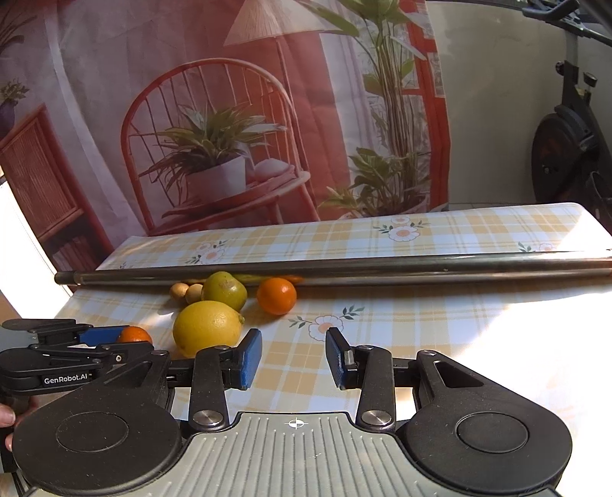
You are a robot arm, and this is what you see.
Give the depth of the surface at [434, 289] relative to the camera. It's about 248mm away.
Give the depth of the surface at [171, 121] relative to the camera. It's about 523mm away.
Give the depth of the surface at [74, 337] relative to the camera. It's about 210mm away.
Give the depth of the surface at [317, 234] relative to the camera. It's about 385mm away.
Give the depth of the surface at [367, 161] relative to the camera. It's about 727mm away.
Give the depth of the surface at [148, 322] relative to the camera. It's about 321mm away.
